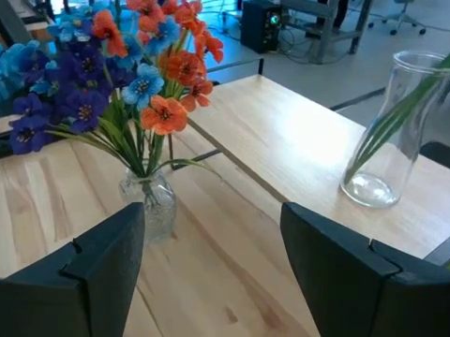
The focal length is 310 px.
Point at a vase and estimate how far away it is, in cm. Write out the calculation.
Position in the image: (377, 174)
Opposite edges: (362, 203), (430, 53)
Size in pixels = √((430 - 362)² + (203 - 53)²) = 165 px
True size ≈ 14.9 cm
Distance from the camera = focal length × true size / size in pixels = 310 × 14.9 / 165 = 28.0 cm
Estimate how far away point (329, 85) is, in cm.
274.6
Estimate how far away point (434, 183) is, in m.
0.33
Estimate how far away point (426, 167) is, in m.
0.36
